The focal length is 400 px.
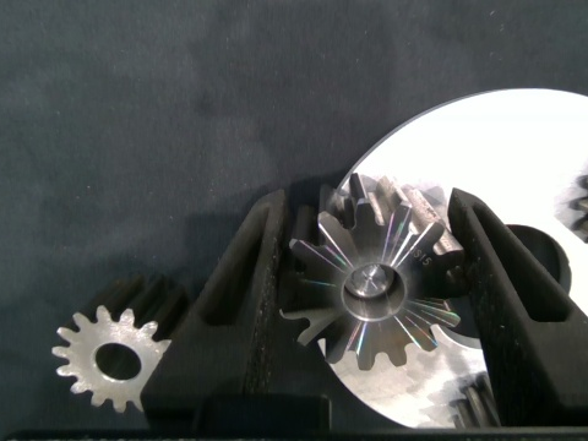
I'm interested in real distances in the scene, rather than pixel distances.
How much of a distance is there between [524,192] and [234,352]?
0.359 ft

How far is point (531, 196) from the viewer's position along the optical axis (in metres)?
0.128

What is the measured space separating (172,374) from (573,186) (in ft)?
0.438

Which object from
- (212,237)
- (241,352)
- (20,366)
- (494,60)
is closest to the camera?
(241,352)

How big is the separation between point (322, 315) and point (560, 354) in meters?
0.057

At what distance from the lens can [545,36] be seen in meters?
0.117

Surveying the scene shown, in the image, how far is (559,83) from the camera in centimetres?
12.0

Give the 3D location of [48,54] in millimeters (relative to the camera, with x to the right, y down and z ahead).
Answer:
(-76, -52, 131)

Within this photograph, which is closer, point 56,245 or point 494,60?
point 494,60

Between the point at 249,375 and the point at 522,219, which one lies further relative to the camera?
the point at 522,219

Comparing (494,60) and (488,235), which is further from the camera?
(494,60)

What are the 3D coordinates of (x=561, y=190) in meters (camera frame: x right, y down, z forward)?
(0.091, -0.010, 0.126)

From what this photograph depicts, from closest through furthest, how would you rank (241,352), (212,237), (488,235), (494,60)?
(241,352)
(488,235)
(494,60)
(212,237)

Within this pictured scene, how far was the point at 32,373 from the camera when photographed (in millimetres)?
172

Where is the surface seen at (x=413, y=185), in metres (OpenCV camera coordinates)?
(0.040, -0.012, 0.129)

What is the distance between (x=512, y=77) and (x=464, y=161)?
1.19 inches

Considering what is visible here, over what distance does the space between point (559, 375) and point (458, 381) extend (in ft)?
0.312

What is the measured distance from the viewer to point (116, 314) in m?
0.132

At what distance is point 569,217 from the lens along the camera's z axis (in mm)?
129

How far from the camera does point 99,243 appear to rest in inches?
5.93

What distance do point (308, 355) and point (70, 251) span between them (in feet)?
0.318

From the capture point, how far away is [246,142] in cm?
13.5

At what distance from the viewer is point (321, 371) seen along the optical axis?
0.160 metres
